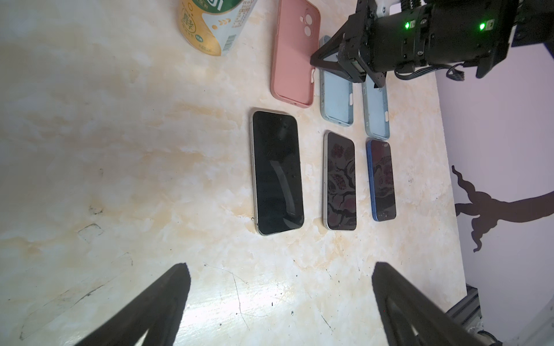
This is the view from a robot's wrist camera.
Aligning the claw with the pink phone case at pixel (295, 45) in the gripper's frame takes 25 mm right and 108 mm up.
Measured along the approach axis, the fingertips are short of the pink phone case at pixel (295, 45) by 284 mm.
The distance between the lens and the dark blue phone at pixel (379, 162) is 385 mm.
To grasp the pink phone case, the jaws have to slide right.
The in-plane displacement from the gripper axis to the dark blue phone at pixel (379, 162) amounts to 200 mm right and 81 mm down.
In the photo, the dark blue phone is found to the right of the gripper.
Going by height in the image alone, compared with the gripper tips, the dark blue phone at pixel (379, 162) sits higher.
